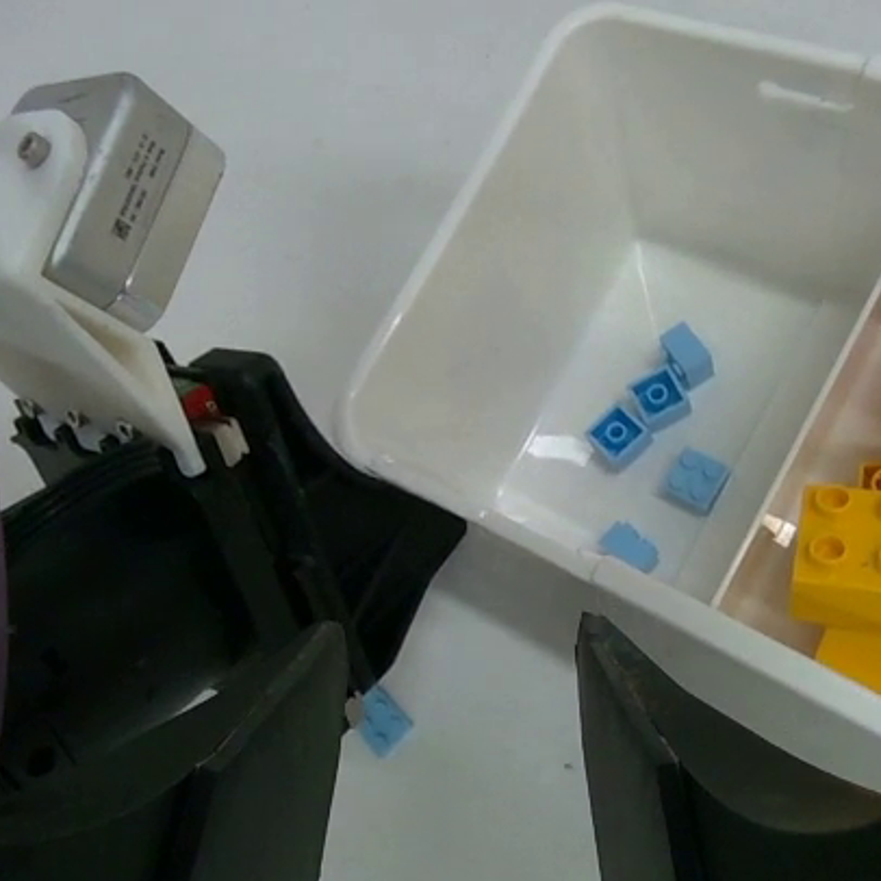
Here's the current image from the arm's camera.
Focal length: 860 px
If I rotate the picture 270 degrees clockwise, is the gripper below or above the tiny light blue brick at (695,482)?

below

Scanning the camera image from right to left, does the tiny light blue brick at (695,482) show up earlier than the gripper?

yes

